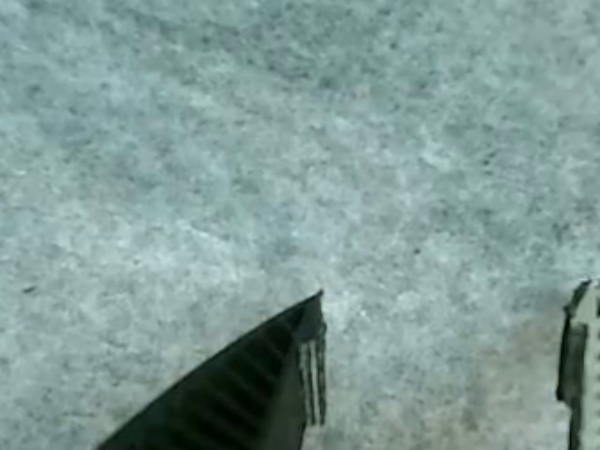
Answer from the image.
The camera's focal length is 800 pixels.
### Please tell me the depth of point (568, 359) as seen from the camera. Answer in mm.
110 millimeters

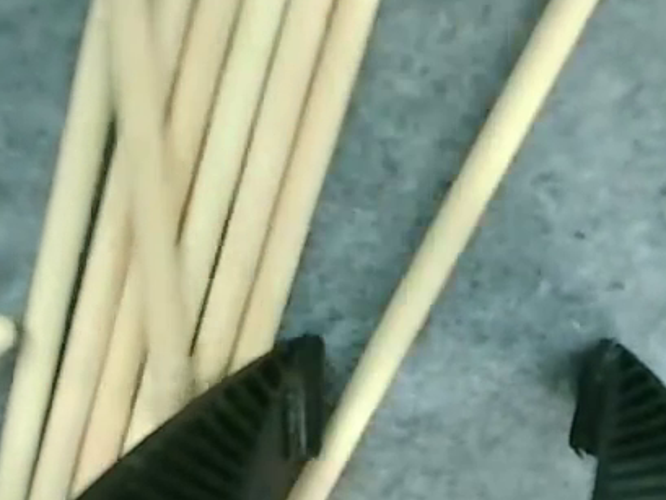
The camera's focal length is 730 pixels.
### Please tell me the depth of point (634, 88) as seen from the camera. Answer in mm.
118 millimeters

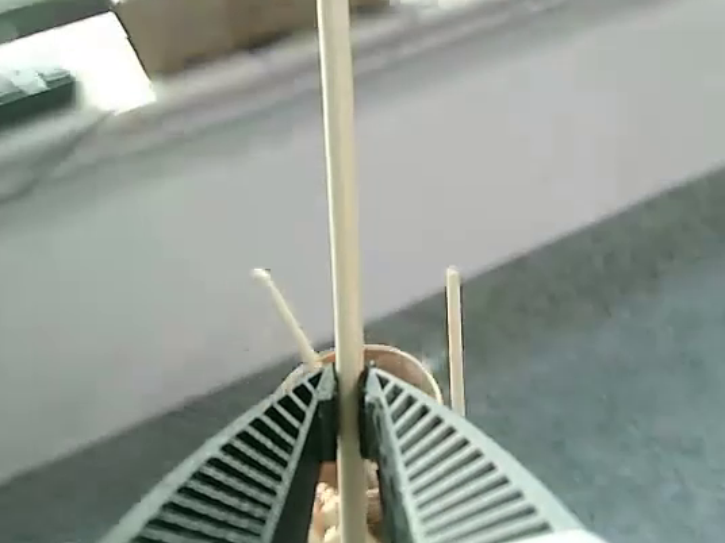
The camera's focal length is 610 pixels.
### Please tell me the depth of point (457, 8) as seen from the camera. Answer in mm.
460 millimeters

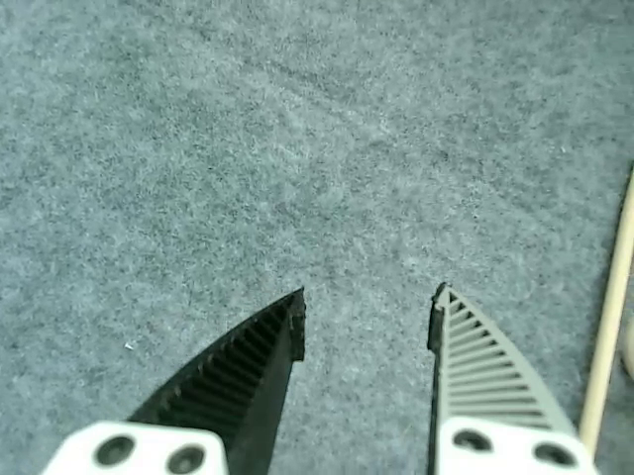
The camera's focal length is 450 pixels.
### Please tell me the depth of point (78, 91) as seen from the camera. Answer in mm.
180 millimeters

